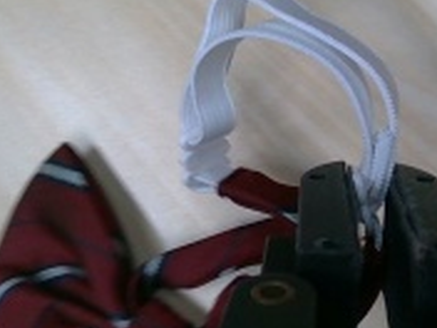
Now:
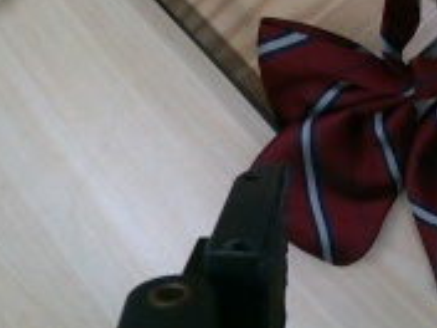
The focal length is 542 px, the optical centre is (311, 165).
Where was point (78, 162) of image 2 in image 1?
out of view
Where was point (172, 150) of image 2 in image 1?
out of view
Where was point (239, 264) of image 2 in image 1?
on the gripper
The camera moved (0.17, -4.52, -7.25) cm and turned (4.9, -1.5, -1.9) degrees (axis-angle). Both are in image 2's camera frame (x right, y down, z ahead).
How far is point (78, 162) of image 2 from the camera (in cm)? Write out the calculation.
In image 1: out of view, so can't triangulate
Depth ~ 27.3 cm
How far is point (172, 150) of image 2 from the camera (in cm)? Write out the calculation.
In image 1: out of view, so can't triangulate
Depth ~ 26.5 cm
